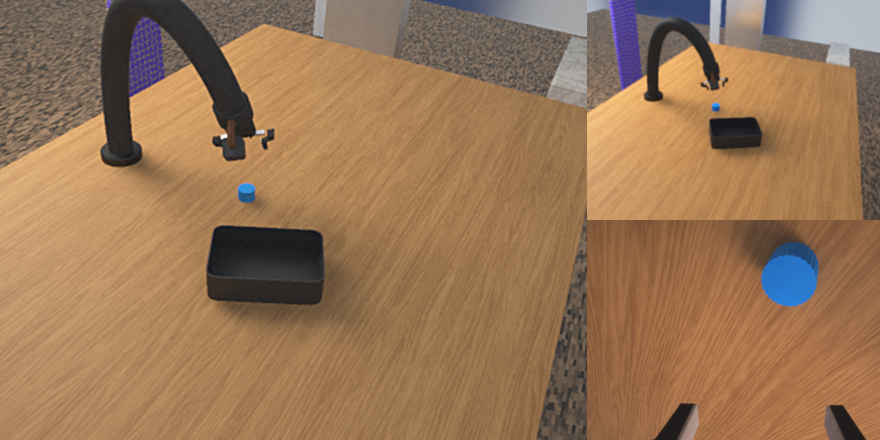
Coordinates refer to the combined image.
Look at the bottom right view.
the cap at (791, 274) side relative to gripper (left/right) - Right
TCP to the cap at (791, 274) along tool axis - 4.8 centimeters
